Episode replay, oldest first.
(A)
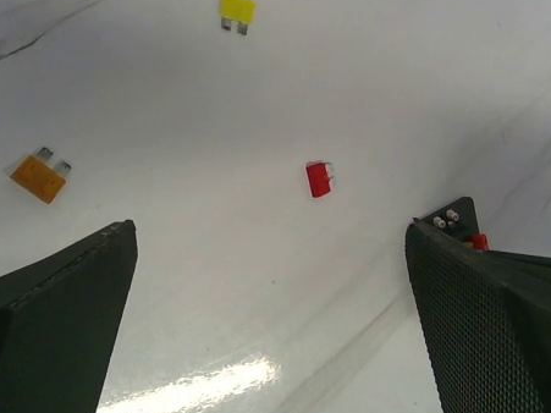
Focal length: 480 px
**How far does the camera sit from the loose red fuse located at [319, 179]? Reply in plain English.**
0.279 metres from the camera.

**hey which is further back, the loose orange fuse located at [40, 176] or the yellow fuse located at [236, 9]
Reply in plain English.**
The yellow fuse is deeper.

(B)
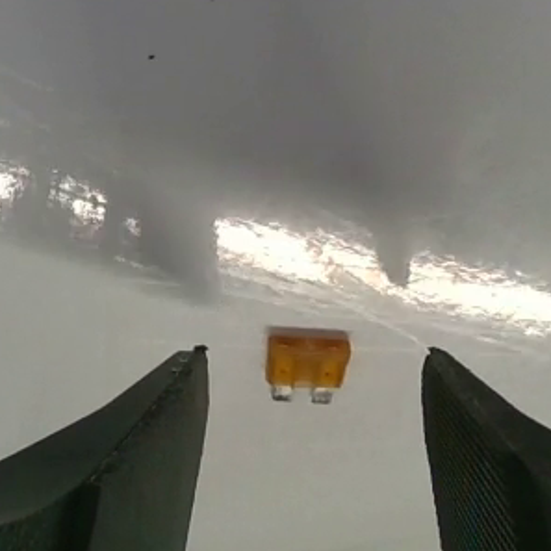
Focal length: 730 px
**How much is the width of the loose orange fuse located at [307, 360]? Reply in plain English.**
About 0.019 metres.

